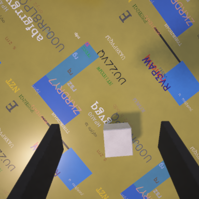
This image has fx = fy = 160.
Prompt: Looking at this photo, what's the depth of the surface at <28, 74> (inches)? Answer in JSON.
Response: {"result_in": 11.6}

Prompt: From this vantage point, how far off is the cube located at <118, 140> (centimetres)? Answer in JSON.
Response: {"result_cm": 24.8}

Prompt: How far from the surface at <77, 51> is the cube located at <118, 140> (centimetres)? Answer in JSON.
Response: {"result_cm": 17.1}

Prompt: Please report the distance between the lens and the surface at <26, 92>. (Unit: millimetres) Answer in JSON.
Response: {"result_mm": 296}

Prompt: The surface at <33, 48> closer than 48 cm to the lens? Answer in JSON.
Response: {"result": true}

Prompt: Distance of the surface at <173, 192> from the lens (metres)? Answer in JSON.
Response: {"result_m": 0.295}

